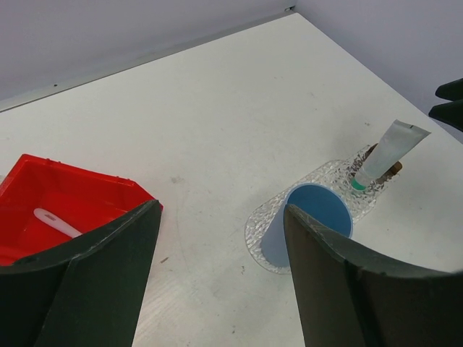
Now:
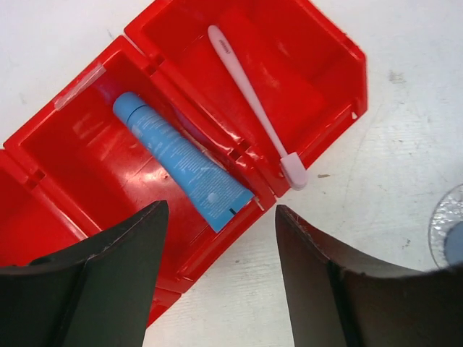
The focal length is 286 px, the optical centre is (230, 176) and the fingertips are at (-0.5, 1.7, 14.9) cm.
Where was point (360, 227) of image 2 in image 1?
[208, 277]
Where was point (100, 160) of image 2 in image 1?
out of view
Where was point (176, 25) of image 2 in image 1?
[4, 221]
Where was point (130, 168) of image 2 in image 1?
out of view
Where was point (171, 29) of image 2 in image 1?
[0, 225]
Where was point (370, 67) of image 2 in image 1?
[153, 183]
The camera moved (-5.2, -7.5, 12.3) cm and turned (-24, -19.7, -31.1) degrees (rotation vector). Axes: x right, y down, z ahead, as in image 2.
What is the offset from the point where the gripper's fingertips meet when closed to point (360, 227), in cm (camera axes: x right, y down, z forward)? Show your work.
Same point in image 1: (208, 277)
Lens distortion: small
Corrected for the turn = (208, 277) rotated by (24, 19.7, 31.1) degrees = (287, 160)
Shift in x = 287 - 360 = -73 px
Pixels from centre = 287 - 230 = 57 px
Depth = (focal length * move right - pixels from centre * move ahead) / shift = (286 * (-5.2) - 57 * 12.3) / (-73) = (-1487.2 - 701.1) / (-73) = -2188.3 / (-73) = 30.0 cm
Right of the camera ≈ 13.8 cm
Down from the camera ≈ 5.4 cm
From the fingertips = (right, down, depth) - fingertips = (13.8, 5.4, 30.0) - (-0.5, 1.7, 14.9) = (14.3, 3.7, 15.1) cm
Would closing now pinch that exact spot? no
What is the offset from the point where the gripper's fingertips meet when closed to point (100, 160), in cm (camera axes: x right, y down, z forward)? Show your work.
Same point in image 1: out of view, so can't triangulate
Depth ≈ 27.8 cm
Right of the camera = (x - centre x) * depth / focal length = (100 - 230) * 27.8 / 286 = -12.6 cm
Down from the camera = (y - centre y) * depth / focal length = (160 - 176) * 27.8 / 286 = -1.6 cm
From the fingertips = (right, down, depth) - fingertips = (-12.6, -1.6, 27.8) - (-0.5, 1.7, 14.9) = (-12.1, -3.3, 12.9) cm
Would closing now pinch that exact spot? no
